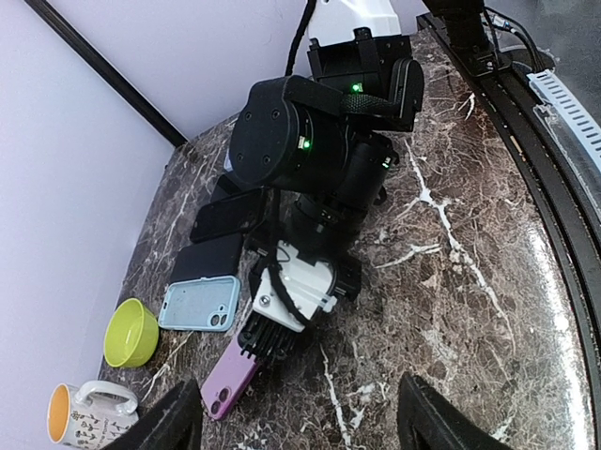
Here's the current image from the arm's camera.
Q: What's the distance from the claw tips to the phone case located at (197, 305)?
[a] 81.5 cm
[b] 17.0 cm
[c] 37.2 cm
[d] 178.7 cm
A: c
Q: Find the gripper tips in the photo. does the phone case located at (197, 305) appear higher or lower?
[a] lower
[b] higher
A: b
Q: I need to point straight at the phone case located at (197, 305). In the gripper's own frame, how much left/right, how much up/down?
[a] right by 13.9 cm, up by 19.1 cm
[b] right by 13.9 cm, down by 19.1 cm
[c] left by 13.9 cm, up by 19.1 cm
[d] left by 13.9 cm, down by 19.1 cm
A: d
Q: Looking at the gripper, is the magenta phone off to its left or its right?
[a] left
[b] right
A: a
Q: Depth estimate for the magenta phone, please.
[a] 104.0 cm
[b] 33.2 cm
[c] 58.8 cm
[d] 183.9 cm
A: b
